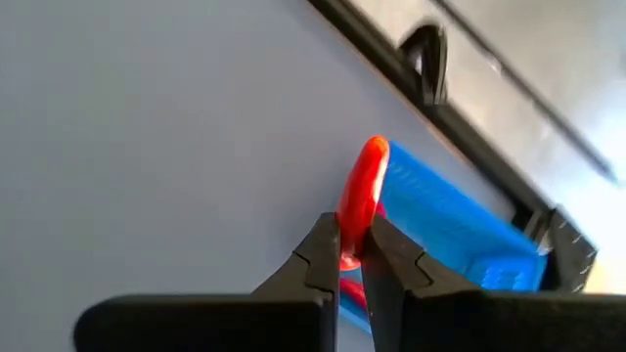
**what is distance of pixel 298,172 to the camera
Roughly is fine. Reply in plain English.**
Looking through the camera, pixel 298,172 is about 0.25 m away.

**What distance is pixel 274,51 from the camera at? Roughly is fine. Reply in plain English.**
From the lens, pixel 274,51 is about 0.27 m away.

**Which lies at the greater depth: pixel 222,182 or pixel 346,111? Reply in plain English.**
In this photo, of pixel 222,182 and pixel 346,111, the more distant one is pixel 346,111.

**Which is nearest the camera out of pixel 391,37 and pixel 259,250? Reply in plain English.**
Of pixel 391,37 and pixel 259,250, the shallower in depth is pixel 259,250.

**Tell me if pixel 237,289 is nearer to the camera than 0.3 m. (yes/no)**
yes

